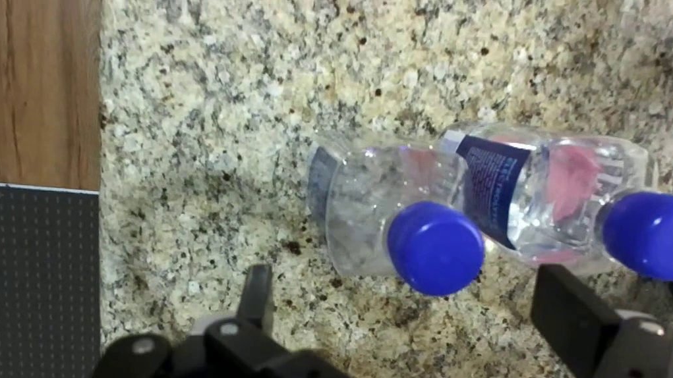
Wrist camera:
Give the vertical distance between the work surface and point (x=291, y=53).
It's 0.0 cm up.
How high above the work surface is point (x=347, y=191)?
Its height is 13.4 cm.
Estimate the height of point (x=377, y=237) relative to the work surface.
It's 14.7 cm up.
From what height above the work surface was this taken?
The camera is at 32.7 cm.
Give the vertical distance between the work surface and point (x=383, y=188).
It's 14.1 cm up.
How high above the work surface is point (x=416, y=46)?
Its height is 0.0 cm.
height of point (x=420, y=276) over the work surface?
Its height is 17.8 cm.
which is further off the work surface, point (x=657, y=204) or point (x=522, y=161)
Point (x=657, y=204) is higher.
